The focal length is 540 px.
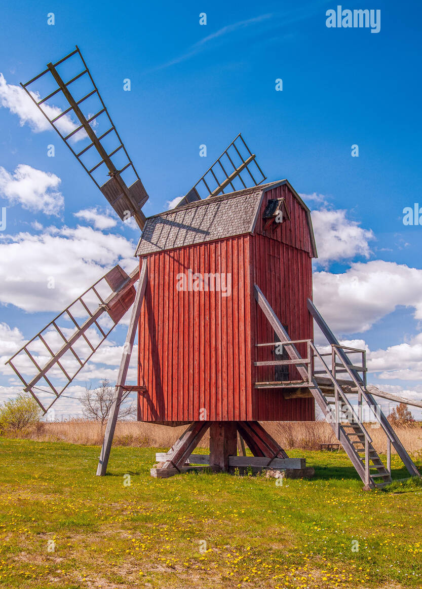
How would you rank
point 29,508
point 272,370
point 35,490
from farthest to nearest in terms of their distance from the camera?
point 272,370, point 35,490, point 29,508

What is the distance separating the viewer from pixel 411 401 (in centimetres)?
1532

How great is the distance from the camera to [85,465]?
19.4 metres

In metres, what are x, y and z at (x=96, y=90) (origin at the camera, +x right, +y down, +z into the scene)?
(-3.86, -6.84, 18.30)

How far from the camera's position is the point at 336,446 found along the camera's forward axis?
2888 centimetres

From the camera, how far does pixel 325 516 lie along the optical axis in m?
11.3

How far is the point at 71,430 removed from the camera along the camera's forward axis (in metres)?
32.1

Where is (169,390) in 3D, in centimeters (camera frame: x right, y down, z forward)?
(-136, 313, 1760)

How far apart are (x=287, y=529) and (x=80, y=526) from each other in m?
4.05

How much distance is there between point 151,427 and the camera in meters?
31.6

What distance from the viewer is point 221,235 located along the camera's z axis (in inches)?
671

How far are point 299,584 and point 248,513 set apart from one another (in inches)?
162

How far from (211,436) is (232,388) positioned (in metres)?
2.91

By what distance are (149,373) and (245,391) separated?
161 inches

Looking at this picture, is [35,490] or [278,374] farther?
[278,374]

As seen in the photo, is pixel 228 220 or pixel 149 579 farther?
pixel 228 220

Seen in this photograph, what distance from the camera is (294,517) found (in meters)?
11.2

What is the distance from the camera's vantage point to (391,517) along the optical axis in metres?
11.3

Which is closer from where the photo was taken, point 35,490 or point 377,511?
point 377,511

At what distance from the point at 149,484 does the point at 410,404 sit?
772 cm

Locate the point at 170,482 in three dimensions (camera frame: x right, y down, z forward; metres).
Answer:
(-1.16, 5.39, 15.37)

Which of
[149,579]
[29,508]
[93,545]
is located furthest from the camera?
[29,508]

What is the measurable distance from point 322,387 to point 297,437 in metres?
14.8
